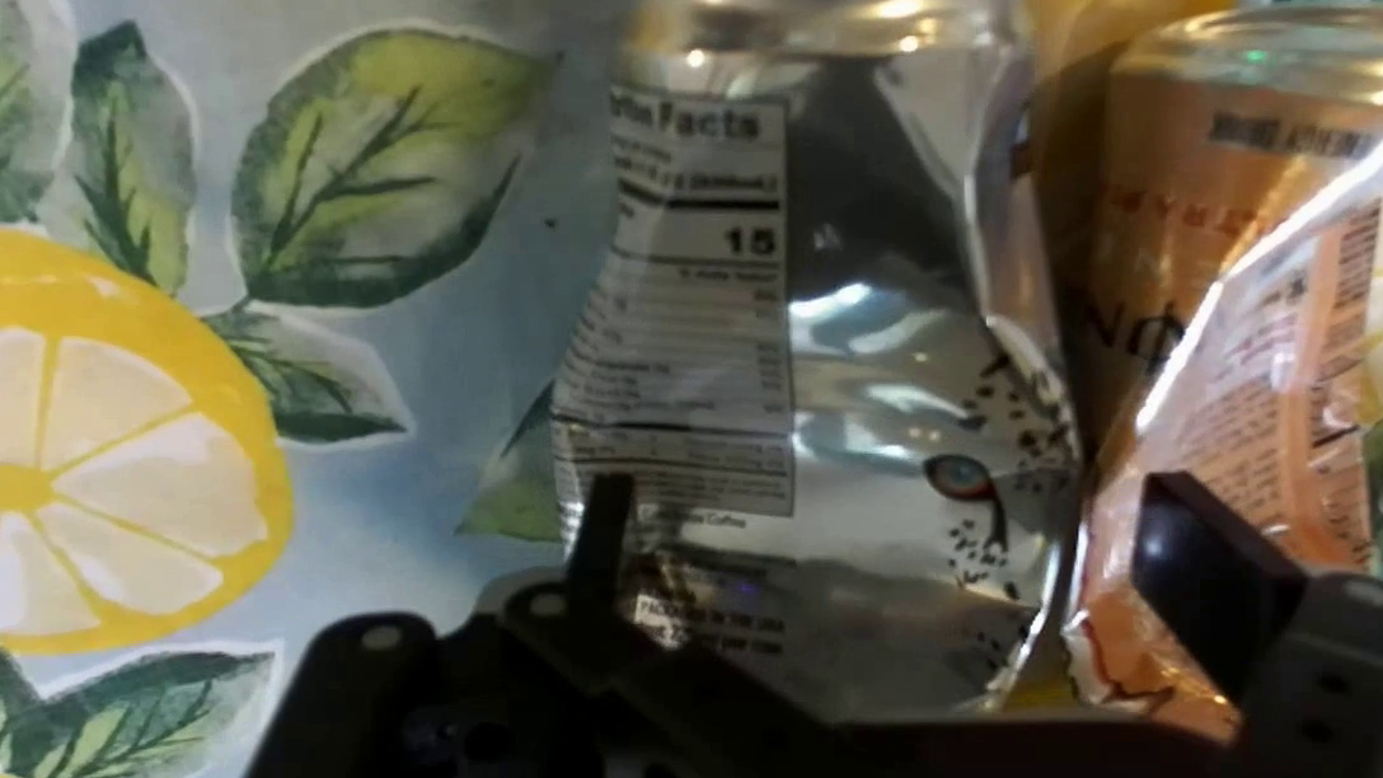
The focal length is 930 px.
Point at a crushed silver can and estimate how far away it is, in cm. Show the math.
Location: (810, 375)
Edges: (570, 347), (1055, 340)
Size in the image = sqrt((1055 - 570)**2 + (347 - 340)**2) = 485 px
Physical size ~ 7.5 cm
Distance from the camera = focal length * physical size / size in the image = 930 * 7.5 / 485 = 14.4 cm
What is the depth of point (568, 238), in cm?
15.8
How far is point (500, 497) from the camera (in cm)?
17.2
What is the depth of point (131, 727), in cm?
16.9
